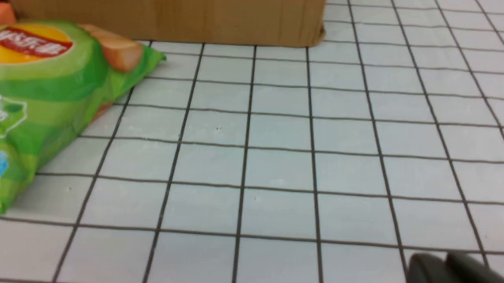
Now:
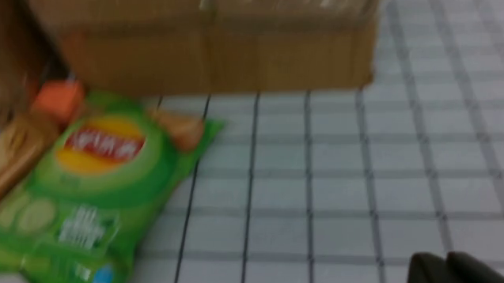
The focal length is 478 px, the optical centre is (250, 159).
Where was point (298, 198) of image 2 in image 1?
[236, 131]
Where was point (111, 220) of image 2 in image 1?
[16, 107]
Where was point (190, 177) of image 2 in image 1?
[120, 105]
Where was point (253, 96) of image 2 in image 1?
[200, 42]
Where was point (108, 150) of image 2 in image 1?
[28, 46]
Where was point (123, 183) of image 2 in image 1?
[40, 76]
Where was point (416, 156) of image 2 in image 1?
[361, 105]
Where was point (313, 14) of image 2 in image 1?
out of view
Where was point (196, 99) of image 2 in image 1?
[139, 39]
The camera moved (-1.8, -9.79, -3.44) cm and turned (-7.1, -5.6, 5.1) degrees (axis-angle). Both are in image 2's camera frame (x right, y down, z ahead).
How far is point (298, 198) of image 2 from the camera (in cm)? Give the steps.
Same point in image 1: (236, 131)
Lens distortion: small
Without the rotation = (236, 131) rotated by (7.1, 5.6, -5.1) degrees = (278, 70)
Disparity in y = 70 − 198 = -128 px
Pixels from centre = 70 − 159 = -89 px
Depth = (focal length × move down − pixels from centre × move ahead) ÷ disparity = (478 × (-9.79) − (-89) × (-3.44)) ÷ (-128) = (-4679.62 − 306.16) ÷ (-128) = -4985.78 ÷ (-128) = 39.0 cm
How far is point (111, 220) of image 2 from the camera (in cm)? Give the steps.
Same point in image 1: (16, 107)
Lens distortion: small
Without the rotation = (16, 107) rotated by (7.1, 5.6, -5.1) degrees = (62, 68)
Disparity in y = 68 − 220 = -152 px
Pixels from centre = 68 − 159 = -91 px
Depth = (focal length × move down − pixels from centre × move ahead) ÷ disparity = (478 × (-9.79) − (-91) × (-3.44)) ÷ (-152) = (-4679.62 − 313.04) ÷ (-152) = -4992.66 ÷ (-152) = 32.8 cm
